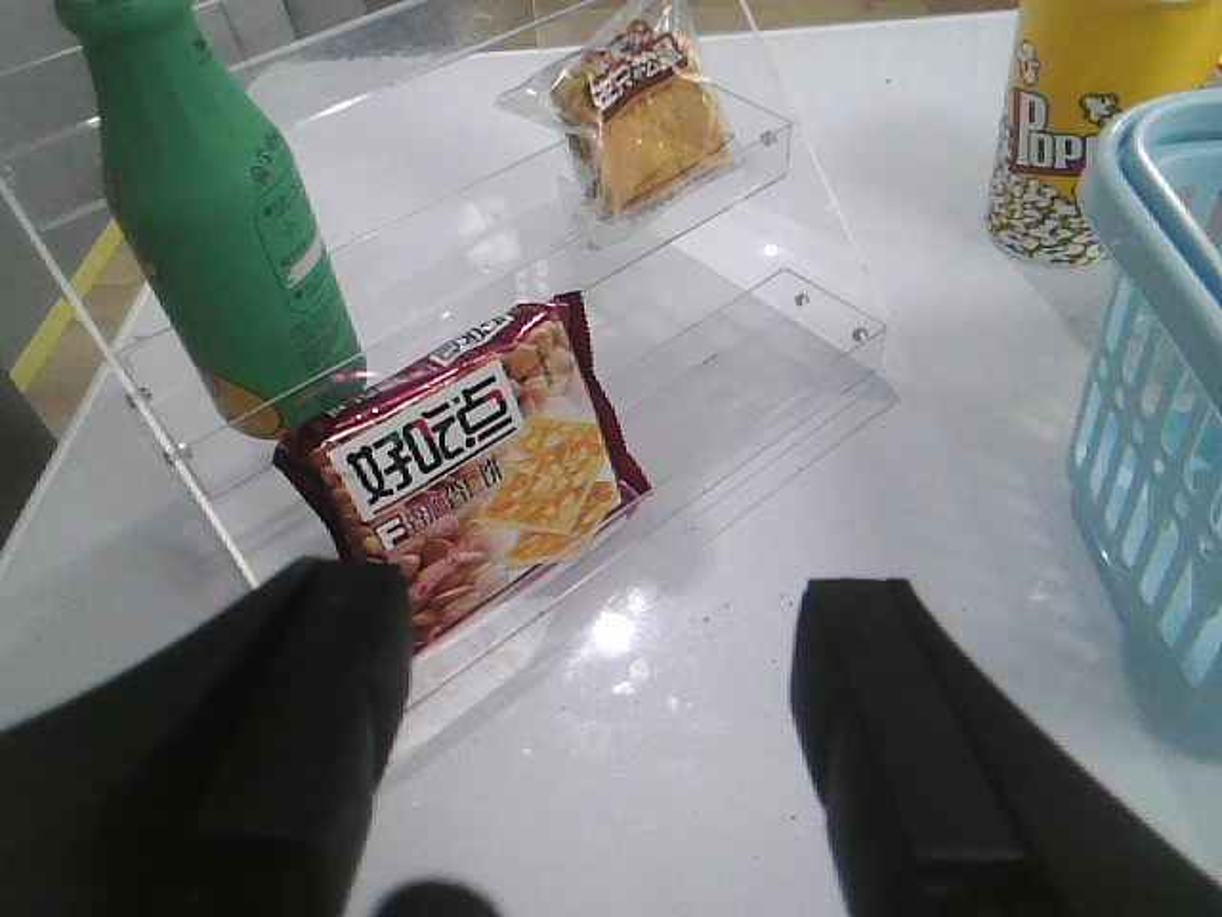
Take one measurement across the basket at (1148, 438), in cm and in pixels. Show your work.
Real size ≈ 23.2 cm
Edge pixels: (1144, 104), (1144, 665)
Apparent size = 665 - 104 = 561 px
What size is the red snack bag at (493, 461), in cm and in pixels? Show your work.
Real size ≈ 13.5 cm
Edge pixels: (340, 549), (605, 398)
Apparent size = √((605 - 340)² + (549 - 398)²) = 305 px
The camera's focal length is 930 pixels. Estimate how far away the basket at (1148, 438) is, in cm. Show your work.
Depth = focal length · real size / apparent size = 930 · 23.2 / 561 = 38.5 cm
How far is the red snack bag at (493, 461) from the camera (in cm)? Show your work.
Depth = focal length · real size / apparent size = 930 · 13.5 / 305 = 41.2 cm
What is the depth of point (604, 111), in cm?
44.4
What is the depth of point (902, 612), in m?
0.104
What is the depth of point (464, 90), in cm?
81.3
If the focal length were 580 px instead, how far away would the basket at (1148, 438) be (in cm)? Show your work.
Depth = focal length · real size / apparent size = 580 · 23.2 / 561 = 24.0 cm
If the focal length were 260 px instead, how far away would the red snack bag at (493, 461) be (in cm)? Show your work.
Depth = focal length · real size / apparent size = 260 · 13.5 / 305 = 11.5 cm
